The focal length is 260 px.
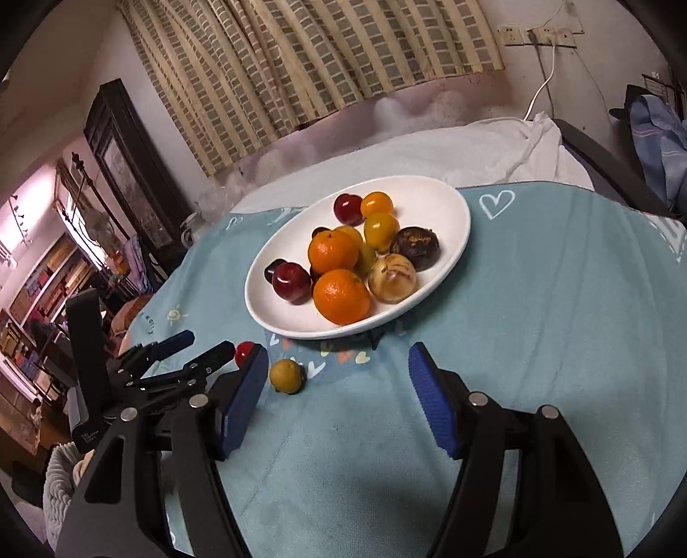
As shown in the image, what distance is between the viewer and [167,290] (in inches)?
19.20

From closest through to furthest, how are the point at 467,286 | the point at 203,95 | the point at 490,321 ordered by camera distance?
the point at 490,321 → the point at 467,286 → the point at 203,95

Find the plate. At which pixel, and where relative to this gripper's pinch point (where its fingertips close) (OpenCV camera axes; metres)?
[451,201], offset (0.114, -0.118, 0.119)

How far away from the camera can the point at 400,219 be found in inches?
11.73

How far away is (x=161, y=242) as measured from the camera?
154.6 cm

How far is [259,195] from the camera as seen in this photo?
2.298 feet

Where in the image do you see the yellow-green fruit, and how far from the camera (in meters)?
(287, 376), 0.195 meters

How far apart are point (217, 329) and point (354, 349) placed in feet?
0.648

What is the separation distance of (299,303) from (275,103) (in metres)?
0.872

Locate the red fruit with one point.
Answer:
[245, 352]

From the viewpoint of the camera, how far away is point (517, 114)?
0.684 metres

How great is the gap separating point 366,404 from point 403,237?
0.475 ft

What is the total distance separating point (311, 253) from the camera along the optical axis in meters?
0.234

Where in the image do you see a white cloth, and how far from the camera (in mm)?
(429,150), 427 mm

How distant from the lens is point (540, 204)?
191 mm

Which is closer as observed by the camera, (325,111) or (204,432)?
(204,432)

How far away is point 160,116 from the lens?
105.3cm

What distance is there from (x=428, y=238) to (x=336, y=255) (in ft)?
0.269

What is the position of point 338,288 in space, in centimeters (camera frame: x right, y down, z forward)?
(-0.1, 0.6, 19.6)

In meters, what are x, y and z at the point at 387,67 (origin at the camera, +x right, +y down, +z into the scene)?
(0.161, -0.715, 0.664)

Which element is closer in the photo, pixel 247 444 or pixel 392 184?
pixel 247 444
